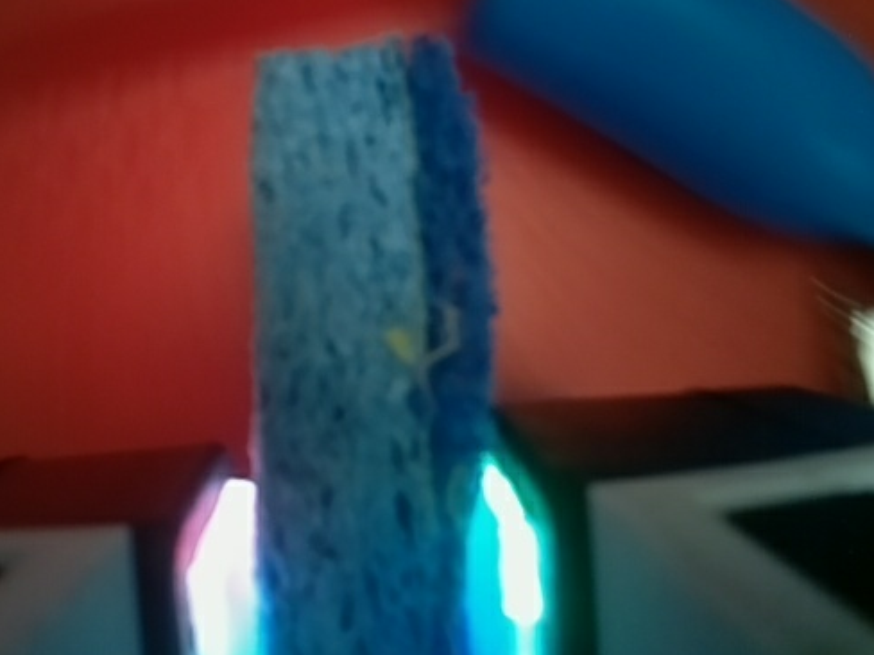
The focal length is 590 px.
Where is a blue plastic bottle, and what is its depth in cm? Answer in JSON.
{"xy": [608, 8], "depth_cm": 9.9}
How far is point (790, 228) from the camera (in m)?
0.114
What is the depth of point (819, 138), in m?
0.102
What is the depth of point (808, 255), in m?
0.127
